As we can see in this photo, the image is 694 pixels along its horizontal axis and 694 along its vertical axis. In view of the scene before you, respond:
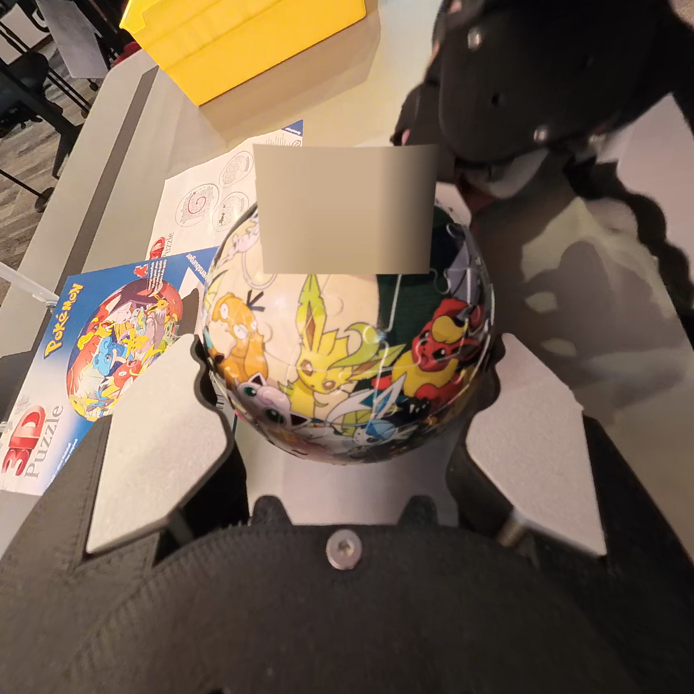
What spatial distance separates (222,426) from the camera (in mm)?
76

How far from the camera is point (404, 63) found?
0.30m

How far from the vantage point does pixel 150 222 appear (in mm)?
375

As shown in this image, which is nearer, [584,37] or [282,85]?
[584,37]

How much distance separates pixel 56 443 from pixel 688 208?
398mm

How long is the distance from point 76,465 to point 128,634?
0.04 meters

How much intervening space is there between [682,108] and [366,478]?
0.22m

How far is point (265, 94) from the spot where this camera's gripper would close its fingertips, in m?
0.41

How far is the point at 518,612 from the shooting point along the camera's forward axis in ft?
0.14

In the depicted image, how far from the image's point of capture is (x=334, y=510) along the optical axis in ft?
0.60

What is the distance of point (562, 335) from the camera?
0.565ft

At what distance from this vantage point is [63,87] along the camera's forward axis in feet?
7.94

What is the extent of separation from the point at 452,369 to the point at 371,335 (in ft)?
0.10

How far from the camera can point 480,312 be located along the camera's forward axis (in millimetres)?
99

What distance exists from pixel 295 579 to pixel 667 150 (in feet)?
0.64

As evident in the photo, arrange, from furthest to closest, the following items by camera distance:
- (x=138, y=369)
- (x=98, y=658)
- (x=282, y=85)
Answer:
(x=282, y=85) > (x=138, y=369) > (x=98, y=658)

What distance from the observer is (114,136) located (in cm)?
51.0

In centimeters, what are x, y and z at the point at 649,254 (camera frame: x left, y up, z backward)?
(-17.7, 5.4, -17.0)

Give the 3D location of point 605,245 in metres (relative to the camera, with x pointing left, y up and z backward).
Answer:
(-0.160, 0.062, -0.180)

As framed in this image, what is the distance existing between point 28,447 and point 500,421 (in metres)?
0.33

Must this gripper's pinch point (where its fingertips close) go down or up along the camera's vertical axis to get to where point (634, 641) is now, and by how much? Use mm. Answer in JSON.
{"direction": "down", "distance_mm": 53}

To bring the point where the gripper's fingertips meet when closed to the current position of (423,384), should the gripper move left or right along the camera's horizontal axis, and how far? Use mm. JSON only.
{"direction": "right", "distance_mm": 24}

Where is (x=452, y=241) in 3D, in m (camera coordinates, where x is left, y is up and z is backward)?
(-0.034, 0.034, -0.094)

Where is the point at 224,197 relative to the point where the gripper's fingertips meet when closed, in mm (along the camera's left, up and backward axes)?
(141, 161, -192)

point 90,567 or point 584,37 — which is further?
point 584,37

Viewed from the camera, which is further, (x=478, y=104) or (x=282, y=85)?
(x=282, y=85)

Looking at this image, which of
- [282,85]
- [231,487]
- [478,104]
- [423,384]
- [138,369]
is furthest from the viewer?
[282,85]
